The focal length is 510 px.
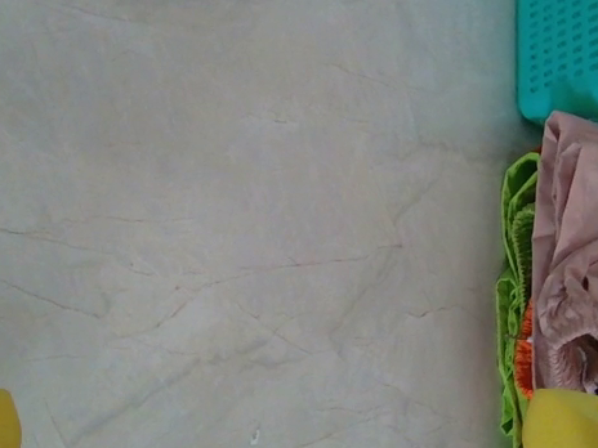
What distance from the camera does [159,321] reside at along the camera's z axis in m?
0.22

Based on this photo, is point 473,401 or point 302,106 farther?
point 473,401

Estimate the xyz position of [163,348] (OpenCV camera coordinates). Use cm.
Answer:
(-6.1, 5.6, 22.4)

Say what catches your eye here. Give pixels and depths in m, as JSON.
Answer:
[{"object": "green shorts", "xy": [512, 301], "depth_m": 0.437}, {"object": "orange shorts", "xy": [525, 361], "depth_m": 0.401}]

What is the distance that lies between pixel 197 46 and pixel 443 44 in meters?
0.24

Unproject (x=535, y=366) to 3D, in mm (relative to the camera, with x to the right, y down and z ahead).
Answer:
(173, 105, 381)

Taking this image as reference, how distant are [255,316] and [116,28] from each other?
152 millimetres

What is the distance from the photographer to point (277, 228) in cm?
27.5

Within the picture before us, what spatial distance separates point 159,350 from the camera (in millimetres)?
222

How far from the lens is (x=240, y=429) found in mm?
249

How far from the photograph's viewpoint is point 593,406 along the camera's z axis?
0.08m

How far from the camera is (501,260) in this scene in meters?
0.45

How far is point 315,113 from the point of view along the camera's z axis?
0.30 m

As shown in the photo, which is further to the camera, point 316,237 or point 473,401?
point 473,401

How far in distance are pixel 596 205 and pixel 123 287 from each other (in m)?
0.36

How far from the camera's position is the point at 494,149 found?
45.1 centimetres

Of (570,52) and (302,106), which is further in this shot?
(570,52)

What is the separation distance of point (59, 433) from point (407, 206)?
0.26 m
